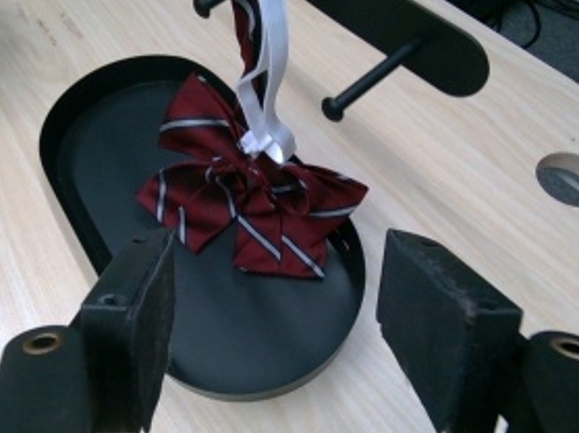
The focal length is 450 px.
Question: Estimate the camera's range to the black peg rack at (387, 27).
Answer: About 16.3 cm

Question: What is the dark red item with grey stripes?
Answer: It is a striped fabric bow tie.

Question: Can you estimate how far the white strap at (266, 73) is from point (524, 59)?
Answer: About 31.8 cm

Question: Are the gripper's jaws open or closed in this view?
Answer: Open

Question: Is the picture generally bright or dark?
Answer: Bright

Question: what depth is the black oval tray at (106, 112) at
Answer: About 37.8 cm

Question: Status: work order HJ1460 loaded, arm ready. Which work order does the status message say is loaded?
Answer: Work order HJ1460

